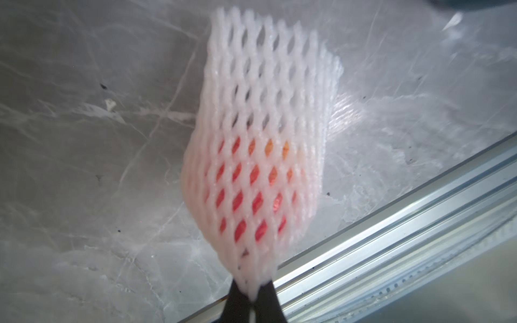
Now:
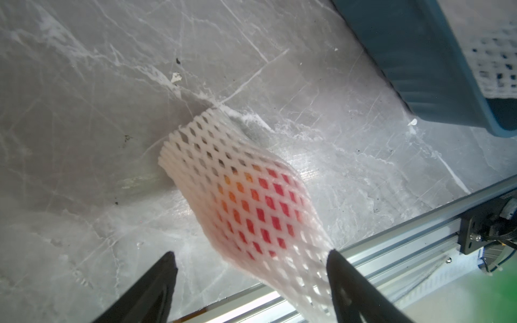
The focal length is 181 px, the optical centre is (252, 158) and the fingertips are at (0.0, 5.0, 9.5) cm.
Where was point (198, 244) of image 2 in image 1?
[204, 245]
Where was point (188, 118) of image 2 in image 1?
[142, 139]
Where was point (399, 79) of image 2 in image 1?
out of view
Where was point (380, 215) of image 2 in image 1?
[418, 165]
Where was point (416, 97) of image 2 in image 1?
out of view
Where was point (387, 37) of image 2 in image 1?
out of view
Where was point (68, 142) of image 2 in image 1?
[57, 196]
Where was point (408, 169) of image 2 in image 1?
[455, 93]
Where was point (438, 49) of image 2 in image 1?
out of view
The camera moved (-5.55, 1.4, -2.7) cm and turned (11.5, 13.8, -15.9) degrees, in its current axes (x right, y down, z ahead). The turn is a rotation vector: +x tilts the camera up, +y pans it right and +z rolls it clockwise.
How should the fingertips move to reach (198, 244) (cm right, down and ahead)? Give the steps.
Same point in image 1: (204, 245)
Lens distortion: small
Without the rotation = (204, 245) rotated by (-11.5, -13.8, 15.9) degrees = (108, 281)
Shift in x = 108 - 198 = -90 px
Pixels from centre = 108 - 252 = -144 px
Depth = (focal length * move right - pixels from centre * move ahead) / shift = (181 * (-5.55) - (-144) * (-2.7)) / (-90) = (-1004.55 - 388.8) / (-90) = -1393.35 / (-90) = 15.5 cm
Right of the camera ≈ -4.6 cm
Down from the camera ≈ 6.8 cm
Offset = (right, down, depth) - fingertips = (-4.6, 6.8, 15.5) - (0.0, 5.0, 9.5) = (-4.6, 1.8, 6.0) cm
Between the fingers? no
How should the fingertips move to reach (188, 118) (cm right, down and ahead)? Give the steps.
Same point in image 1: (142, 139)
Lens distortion: small
Without the rotation = (142, 139) rotated by (-11.5, -13.8, 15.9) degrees = (81, 133)
Shift in x = 81 - 188 = -107 px
Pixels from centre = 81 - 252 = -171 px
Depth = (focal length * move right - pixels from centre * move ahead) / shift = (181 * (-5.55) - (-171) * (-2.7)) / (-107) = (-1004.55 - 461.7) / (-107) = -1466.25 / (-107) = 13.7 cm
Right of the camera ≈ -4.8 cm
Down from the camera ≈ -2.8 cm
Offset = (right, down, depth) - fingertips = (-4.8, -2.8, 13.7) - (0.0, 5.0, 9.5) = (-4.8, -7.8, 4.2) cm
Between the fingers? no
